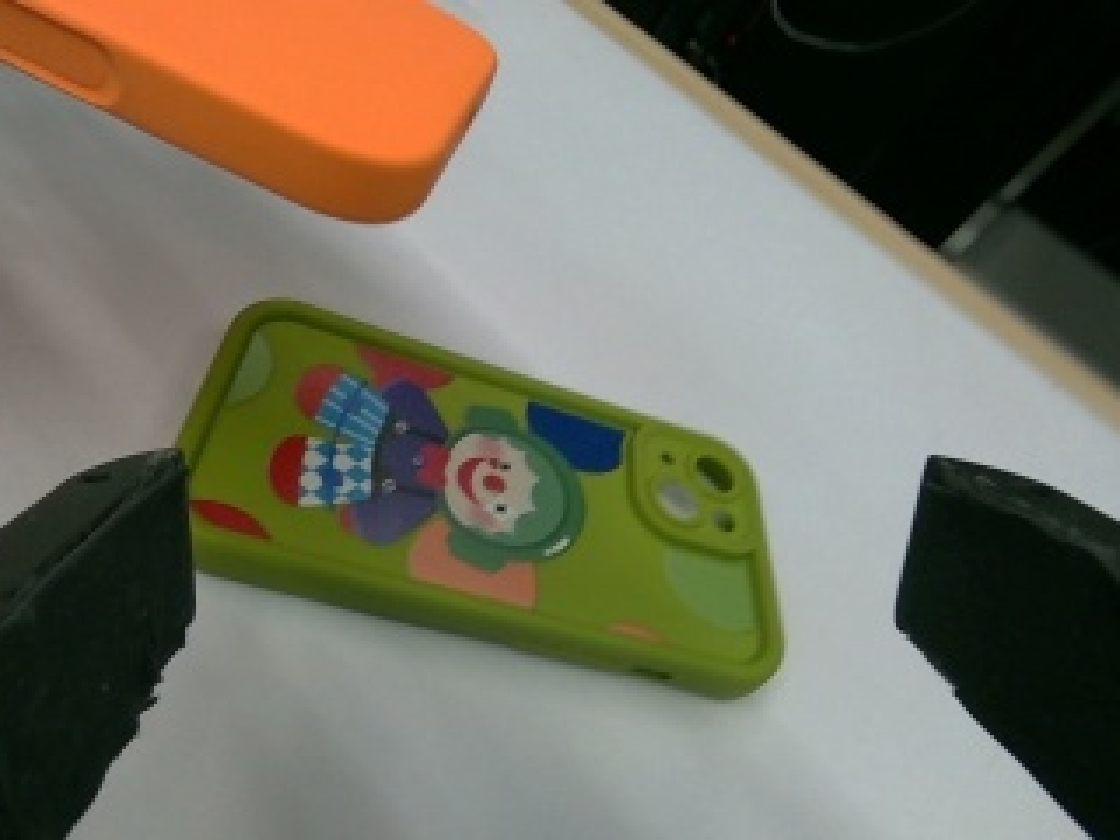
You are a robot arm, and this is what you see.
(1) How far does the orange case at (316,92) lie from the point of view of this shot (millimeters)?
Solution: roughly 106 mm
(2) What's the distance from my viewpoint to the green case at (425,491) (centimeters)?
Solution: roughly 18.0 cm
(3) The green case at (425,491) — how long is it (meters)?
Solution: roughly 0.149 m
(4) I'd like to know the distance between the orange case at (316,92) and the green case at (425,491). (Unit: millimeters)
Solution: roughly 98 mm
